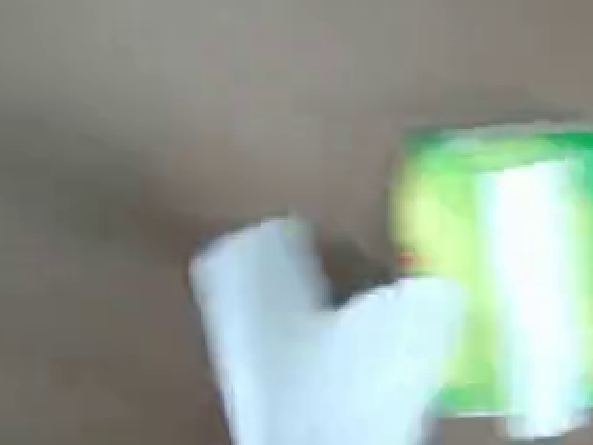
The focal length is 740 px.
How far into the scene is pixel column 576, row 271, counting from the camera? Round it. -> 31 cm.
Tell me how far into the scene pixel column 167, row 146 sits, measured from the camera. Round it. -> 35 cm.
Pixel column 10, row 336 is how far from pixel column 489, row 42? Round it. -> 27 cm.
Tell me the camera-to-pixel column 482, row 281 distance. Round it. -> 32 cm.
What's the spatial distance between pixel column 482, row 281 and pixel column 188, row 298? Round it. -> 14 cm.
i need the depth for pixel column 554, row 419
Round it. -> 32 cm.
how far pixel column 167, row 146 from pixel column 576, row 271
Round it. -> 19 cm.
